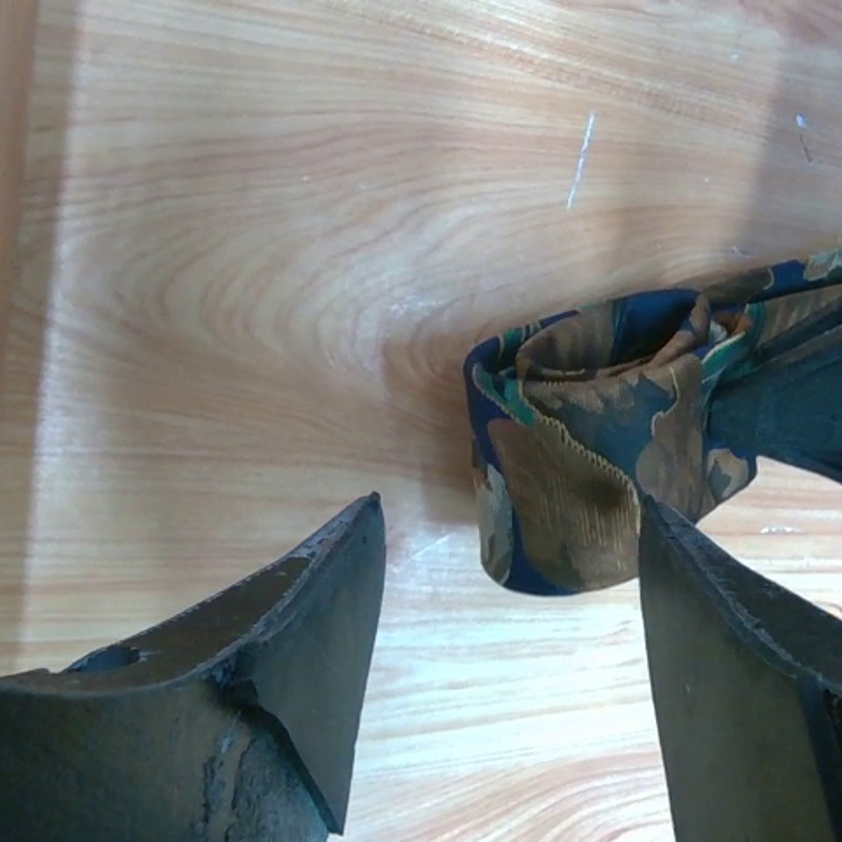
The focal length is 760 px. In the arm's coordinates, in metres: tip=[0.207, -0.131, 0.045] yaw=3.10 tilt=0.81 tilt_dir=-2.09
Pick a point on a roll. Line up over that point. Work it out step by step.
Roll: at (586, 437)
Going straight down, the gripper lands at: (494, 505)
Gap right in the image ~ 0.015 m
Gap up in the image ~ 0.016 m
Image right, in the arm's axes = (cos(yaw), sin(yaw)) = (cos(3.10), sin(3.10)) = (-0.999, 0.042)
Image up, in the arm's axes = (-sin(yaw), cos(yaw)) = (-0.042, -0.999)
Move = gap right * image right + gap up * image up = 0.015 * (-0.999, 0.042) + 0.016 * (-0.042, -0.999) = (-0.016, -0.015) m
New position = tip + move = (0.207, -0.131) + (-0.016, -0.015) = (0.191, -0.146) m
Length of the move = sqrt((-0.016)**2 + (-0.015)**2) = 0.022 m
Lined up to begin with (within 0.02 m)? 0.022 >= 0.02, so no
